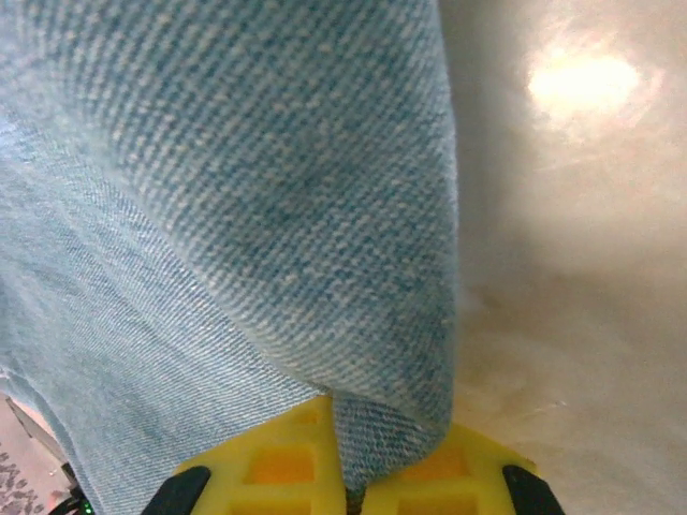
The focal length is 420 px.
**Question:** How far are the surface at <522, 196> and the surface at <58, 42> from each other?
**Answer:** approx. 6.7 cm

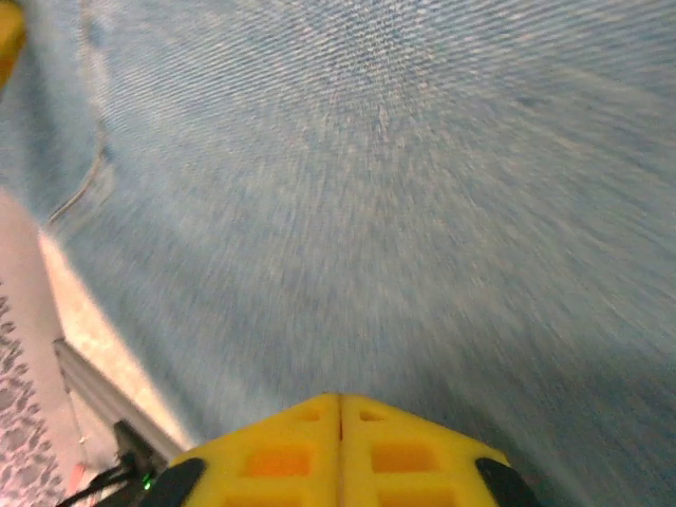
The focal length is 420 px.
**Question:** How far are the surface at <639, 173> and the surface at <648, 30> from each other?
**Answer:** approx. 2.6 cm

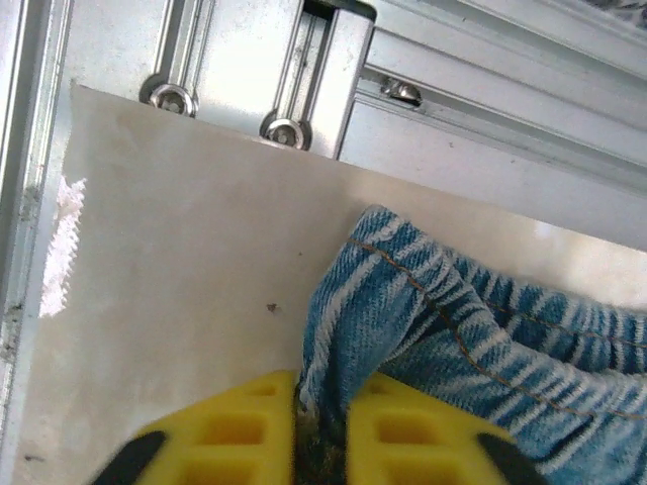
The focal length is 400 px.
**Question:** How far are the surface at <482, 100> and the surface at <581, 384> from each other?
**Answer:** approx. 7.6 cm

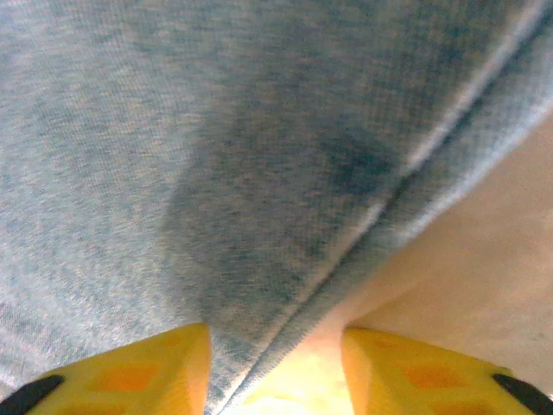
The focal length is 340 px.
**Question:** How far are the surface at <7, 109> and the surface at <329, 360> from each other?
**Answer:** approx. 10.5 cm

